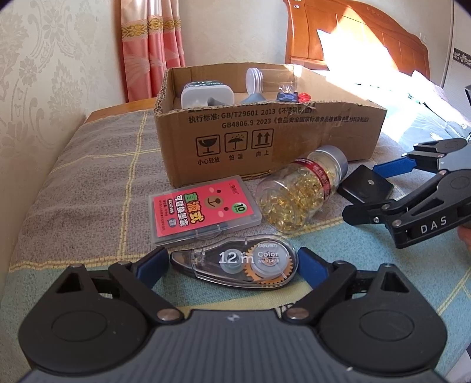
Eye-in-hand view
**Question:** How long is the red paper insert at pixel (x=203, y=209) physically? Report lengths in centimetres. No need to be exact. Say it as you would aloud.
**Answer:** Eight centimetres.

**Question:** How far is the checked woven cloth cover at pixel (x=88, y=188) located from the red paper insert at pixel (x=203, y=209)? Report lengths in centimetres. No need to be exact. Say it as you would aloud.
**Answer:** Thirteen centimetres.

